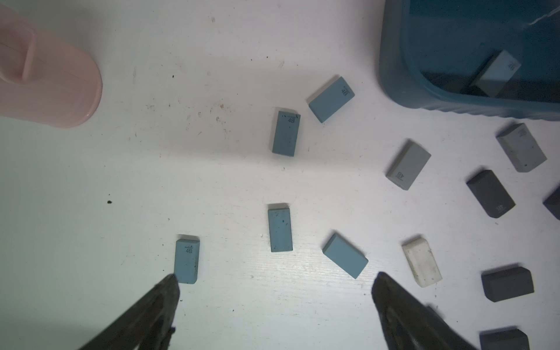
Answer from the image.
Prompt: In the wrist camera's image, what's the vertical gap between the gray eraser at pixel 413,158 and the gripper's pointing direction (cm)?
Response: 0.5 cm up

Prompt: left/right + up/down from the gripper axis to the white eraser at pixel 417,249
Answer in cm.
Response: 15.3 cm right; 7.9 cm down

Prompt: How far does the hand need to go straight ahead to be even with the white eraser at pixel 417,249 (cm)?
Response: 9.3 cm

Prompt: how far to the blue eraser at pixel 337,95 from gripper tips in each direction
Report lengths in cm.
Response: 6.5 cm right; 6.2 cm up; 16.3 cm forward

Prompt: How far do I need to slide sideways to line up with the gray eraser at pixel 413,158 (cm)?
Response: 14.7 cm right

